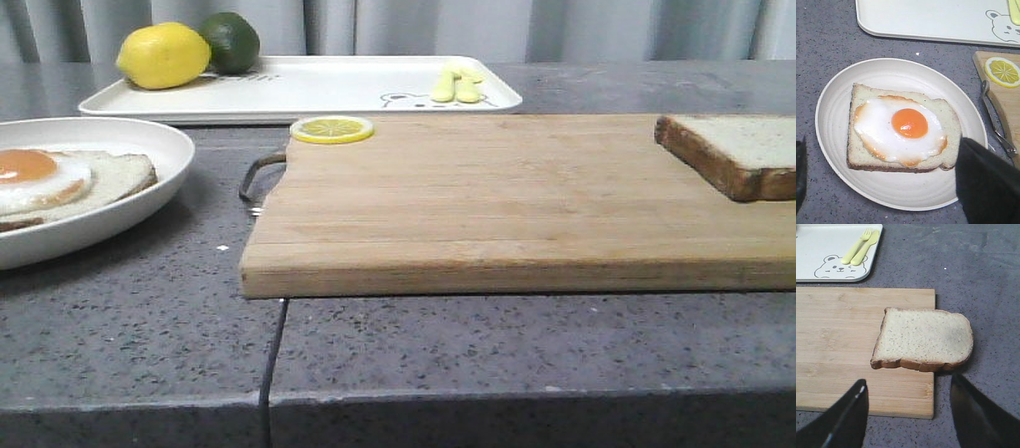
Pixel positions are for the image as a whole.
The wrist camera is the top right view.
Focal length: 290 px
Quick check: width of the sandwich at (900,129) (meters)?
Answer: 0.131 m
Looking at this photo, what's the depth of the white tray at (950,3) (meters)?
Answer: 0.551 m
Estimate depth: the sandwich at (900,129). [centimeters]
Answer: 31.6 cm
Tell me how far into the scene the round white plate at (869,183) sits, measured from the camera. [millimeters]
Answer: 294 mm
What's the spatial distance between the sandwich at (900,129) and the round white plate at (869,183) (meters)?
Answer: 0.066 m
